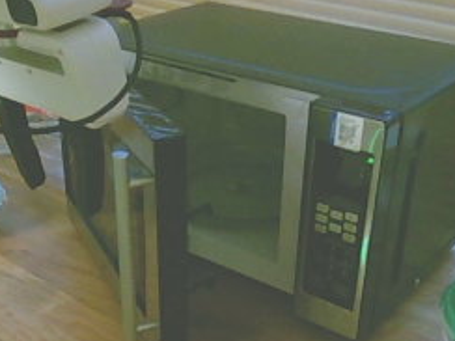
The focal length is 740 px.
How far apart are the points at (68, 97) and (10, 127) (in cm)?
12.6
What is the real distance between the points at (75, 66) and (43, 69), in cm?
5.2
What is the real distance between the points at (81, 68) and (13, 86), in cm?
11.0
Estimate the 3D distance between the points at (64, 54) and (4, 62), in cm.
10.1
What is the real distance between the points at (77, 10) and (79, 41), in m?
0.022
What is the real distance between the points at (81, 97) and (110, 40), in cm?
4.8
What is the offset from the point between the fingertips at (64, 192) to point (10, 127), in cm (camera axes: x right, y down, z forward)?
-4.8, -5.9, -1.1
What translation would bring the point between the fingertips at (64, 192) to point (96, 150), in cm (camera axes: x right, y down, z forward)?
3.8, -3.1, -6.5
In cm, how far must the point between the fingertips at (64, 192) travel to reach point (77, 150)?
8.4
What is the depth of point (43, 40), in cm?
54.3
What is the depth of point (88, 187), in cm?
64.0
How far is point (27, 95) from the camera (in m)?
0.615
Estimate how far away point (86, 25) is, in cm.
54.4
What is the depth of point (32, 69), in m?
0.591
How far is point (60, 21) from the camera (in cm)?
52.5
